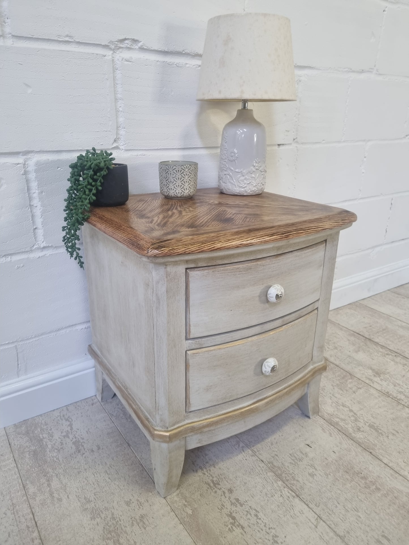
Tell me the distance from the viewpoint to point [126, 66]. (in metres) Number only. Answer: 1.37
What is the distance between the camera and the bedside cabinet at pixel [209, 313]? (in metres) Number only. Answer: 1.14
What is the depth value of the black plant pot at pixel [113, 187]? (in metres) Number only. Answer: 1.27
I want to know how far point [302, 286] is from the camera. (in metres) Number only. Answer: 1.27
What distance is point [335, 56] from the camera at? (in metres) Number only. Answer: 1.79
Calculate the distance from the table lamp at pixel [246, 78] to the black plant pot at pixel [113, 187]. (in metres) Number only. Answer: 0.40
